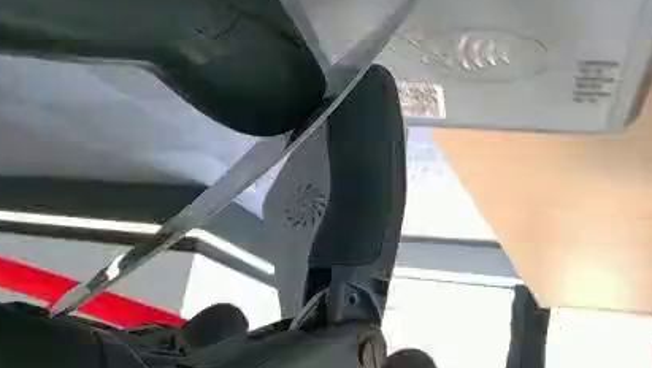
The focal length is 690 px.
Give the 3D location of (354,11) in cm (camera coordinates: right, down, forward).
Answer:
(0.7, -4.2, 16.8)

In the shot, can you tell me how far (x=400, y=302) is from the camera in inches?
142.39

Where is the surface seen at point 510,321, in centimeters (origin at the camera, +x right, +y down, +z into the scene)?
(92.6, 69.2, 345.2)

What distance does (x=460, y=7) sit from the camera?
159 millimetres

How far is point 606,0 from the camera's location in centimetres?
14.7

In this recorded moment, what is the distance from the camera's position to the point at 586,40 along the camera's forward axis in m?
0.163

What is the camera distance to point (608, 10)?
150 mm

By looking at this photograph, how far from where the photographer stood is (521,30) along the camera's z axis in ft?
0.537

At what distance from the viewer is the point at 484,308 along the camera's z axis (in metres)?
3.504

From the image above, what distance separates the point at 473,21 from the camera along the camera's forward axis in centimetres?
16.3
